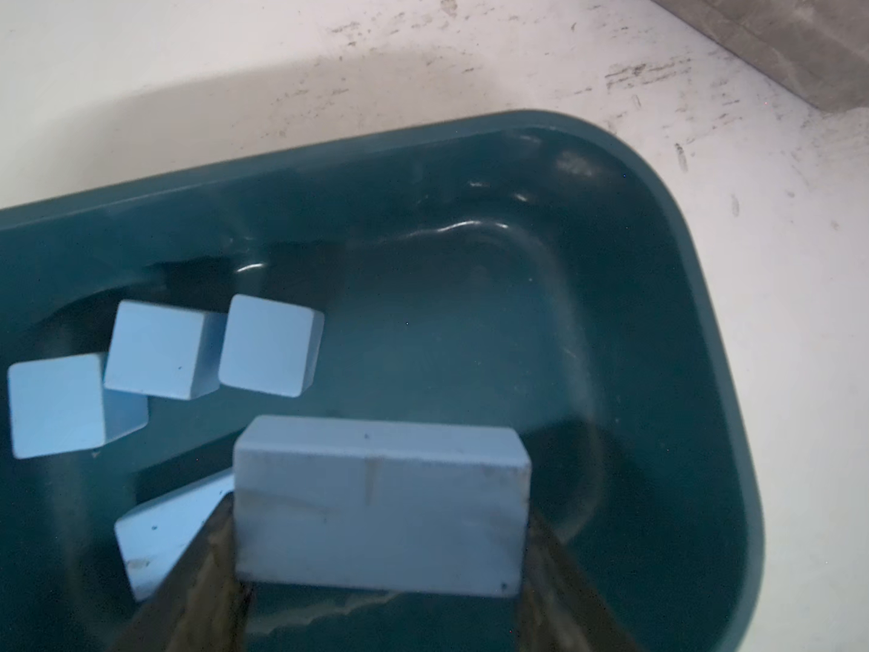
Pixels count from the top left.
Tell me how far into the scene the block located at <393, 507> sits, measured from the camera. 8.2 centimetres
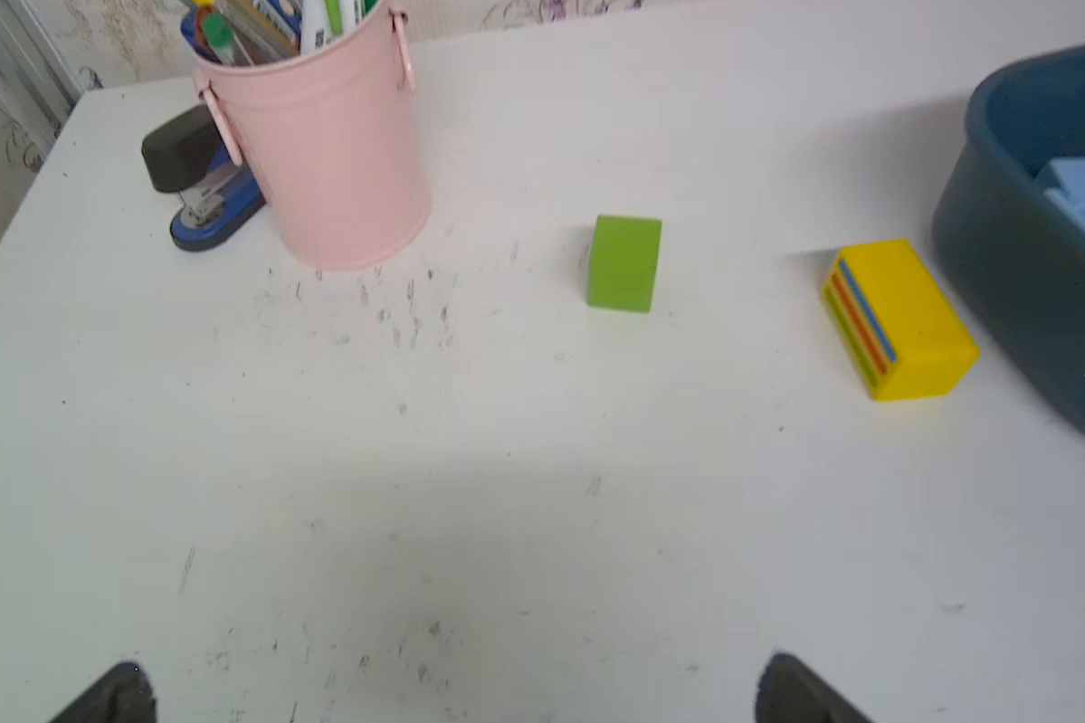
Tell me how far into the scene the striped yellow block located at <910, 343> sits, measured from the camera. 22.9 centimetres
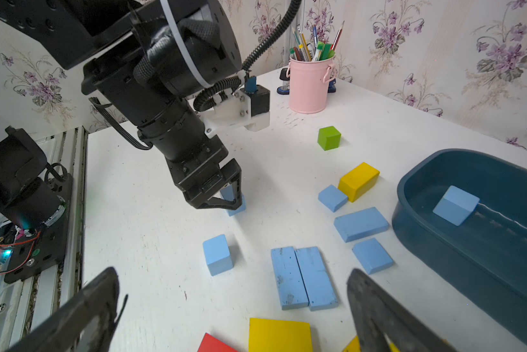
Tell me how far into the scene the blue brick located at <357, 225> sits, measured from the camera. 29.0 centimetres
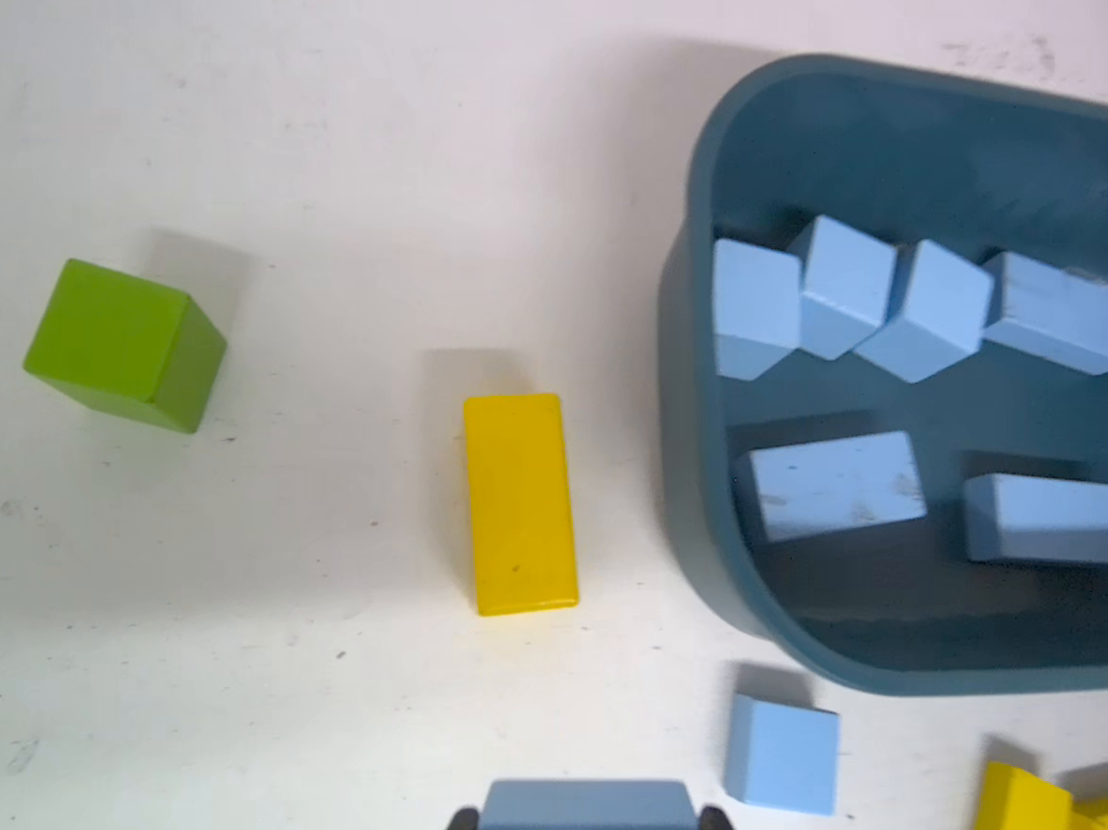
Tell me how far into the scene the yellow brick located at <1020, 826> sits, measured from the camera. 21.0 centimetres
